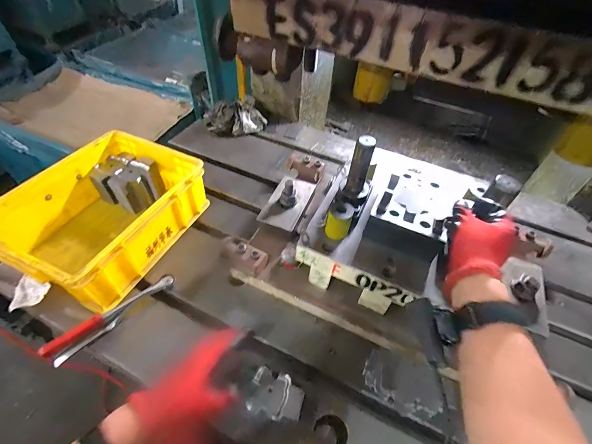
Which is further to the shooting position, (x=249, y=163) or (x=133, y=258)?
(x=249, y=163)

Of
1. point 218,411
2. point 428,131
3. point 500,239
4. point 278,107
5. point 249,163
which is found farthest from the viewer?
point 428,131

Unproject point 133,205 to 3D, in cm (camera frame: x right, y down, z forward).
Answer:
(-37.5, -3.7, 69.8)

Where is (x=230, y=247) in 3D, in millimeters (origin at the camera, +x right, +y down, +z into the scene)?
(-129, 51, 593)

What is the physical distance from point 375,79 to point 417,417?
46.1 cm

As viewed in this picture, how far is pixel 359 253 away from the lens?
511 mm

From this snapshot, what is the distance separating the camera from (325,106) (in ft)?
4.352

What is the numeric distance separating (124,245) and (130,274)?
3.53 inches

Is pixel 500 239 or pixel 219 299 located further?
pixel 219 299

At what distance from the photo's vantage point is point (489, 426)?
10.10 inches

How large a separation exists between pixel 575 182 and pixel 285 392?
100.2 centimetres

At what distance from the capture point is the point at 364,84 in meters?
0.339

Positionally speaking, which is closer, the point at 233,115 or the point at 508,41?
the point at 508,41

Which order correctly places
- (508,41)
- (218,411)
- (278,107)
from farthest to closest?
(278,107) > (218,411) > (508,41)

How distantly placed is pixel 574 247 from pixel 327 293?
671 mm

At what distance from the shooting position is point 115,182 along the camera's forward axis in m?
0.680

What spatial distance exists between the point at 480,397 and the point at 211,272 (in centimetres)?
49.1

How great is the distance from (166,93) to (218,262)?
7.609 ft

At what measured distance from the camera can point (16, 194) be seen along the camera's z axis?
2.027ft

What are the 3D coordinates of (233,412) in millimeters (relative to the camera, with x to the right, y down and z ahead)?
(-94, 288, 458)

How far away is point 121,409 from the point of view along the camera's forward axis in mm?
373

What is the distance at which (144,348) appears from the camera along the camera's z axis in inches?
22.16

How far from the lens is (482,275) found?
1.094 ft
